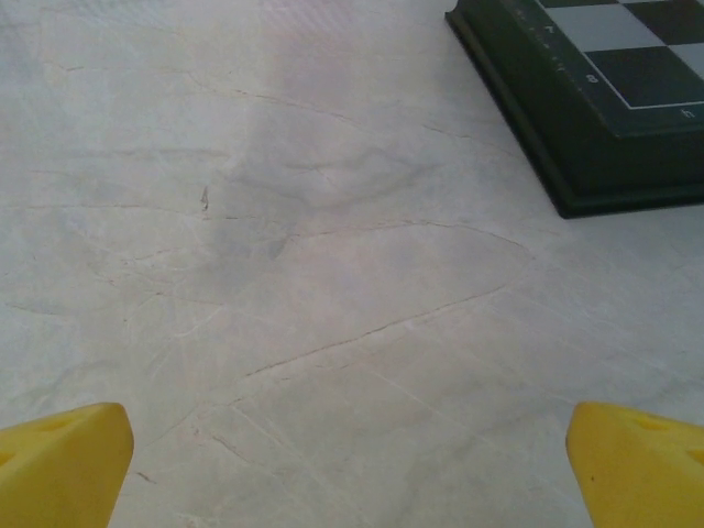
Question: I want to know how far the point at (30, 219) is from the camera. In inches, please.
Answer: 7.0

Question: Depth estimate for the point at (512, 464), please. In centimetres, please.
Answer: 12.7

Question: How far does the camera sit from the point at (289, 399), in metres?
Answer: 0.137

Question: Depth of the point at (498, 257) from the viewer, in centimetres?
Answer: 17.2

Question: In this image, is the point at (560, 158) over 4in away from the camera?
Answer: Yes.

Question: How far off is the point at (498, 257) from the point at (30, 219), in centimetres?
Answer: 19.3

